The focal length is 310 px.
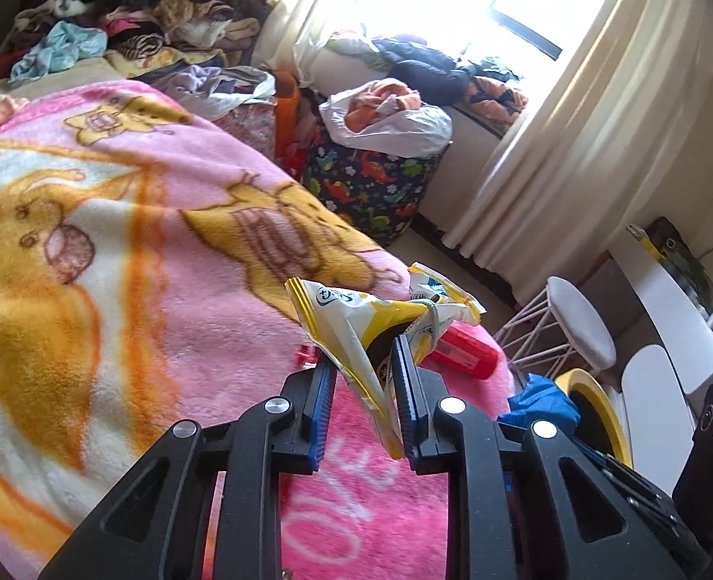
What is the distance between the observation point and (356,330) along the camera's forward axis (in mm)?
112

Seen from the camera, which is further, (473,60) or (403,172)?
(473,60)

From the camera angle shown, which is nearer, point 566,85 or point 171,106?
point 171,106

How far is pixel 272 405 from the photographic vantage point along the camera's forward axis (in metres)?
0.078

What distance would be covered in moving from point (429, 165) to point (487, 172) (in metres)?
0.291

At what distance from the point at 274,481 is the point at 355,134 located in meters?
1.044

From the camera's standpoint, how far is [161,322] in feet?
0.566

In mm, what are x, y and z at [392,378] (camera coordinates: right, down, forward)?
(13, 33, 110)

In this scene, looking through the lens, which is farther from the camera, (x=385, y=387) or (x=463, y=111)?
(x=463, y=111)

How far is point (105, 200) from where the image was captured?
19.9 centimetres

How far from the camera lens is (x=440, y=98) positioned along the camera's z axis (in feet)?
3.686

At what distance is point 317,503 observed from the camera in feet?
0.481

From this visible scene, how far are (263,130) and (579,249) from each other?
1.475 m

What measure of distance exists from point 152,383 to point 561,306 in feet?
2.932

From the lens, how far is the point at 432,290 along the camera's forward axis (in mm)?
158

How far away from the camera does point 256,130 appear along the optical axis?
1.116 metres

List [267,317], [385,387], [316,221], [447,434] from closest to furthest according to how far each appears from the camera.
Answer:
[447,434], [385,387], [267,317], [316,221]

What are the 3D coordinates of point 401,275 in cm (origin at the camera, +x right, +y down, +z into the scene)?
(4.9, -1.5, 33.1)

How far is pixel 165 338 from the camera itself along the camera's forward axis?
0.553 feet

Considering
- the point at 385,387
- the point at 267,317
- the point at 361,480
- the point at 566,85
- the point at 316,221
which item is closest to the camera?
the point at 385,387

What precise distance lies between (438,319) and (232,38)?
171.8 cm

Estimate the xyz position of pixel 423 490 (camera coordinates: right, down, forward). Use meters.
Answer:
(0.046, 0.143, 0.178)
